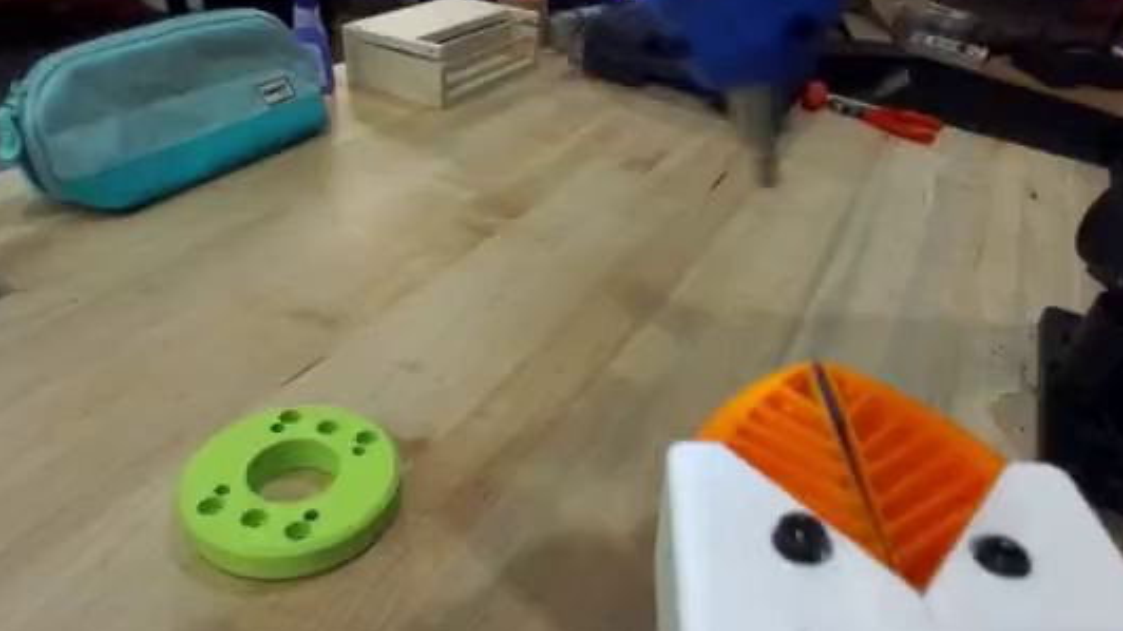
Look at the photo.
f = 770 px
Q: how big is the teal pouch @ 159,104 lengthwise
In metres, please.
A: 0.247 metres
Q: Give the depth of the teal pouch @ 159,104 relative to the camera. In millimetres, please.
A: 536 millimetres
